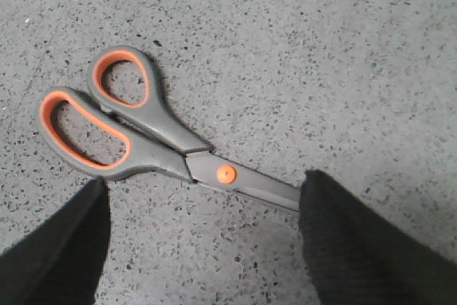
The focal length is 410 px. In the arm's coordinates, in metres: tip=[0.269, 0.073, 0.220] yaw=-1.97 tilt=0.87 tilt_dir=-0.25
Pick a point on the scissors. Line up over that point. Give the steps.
Scissors: pixel (166, 147)
Spot straight below the gripper: (247, 254)
Error right in the image ≈ -0.039 m
Error up in the image ≈ 0.055 m
Image right, in the arm's axes = (cos(yaw), sin(yaw)) = (cos(-1.97), sin(-1.97)) = (-0.389, -0.921)
Image up, in the arm's axes = (-sin(yaw), cos(yaw)) = (0.921, -0.389)
Move = error right * image right + error up * image up = -0.039 * (-0.389, -0.921) + 0.055 * (0.921, -0.389) = (0.066, 0.015) m
Target = tip + move = (0.269, 0.073) + (0.066, 0.015) = (0.335, 0.088) m
Distance to move = sqrt(0.066^2 + 0.015^2) = 0.068 m
Already lined up (within 0.02 m)? 0.068 >= 0.02, so no
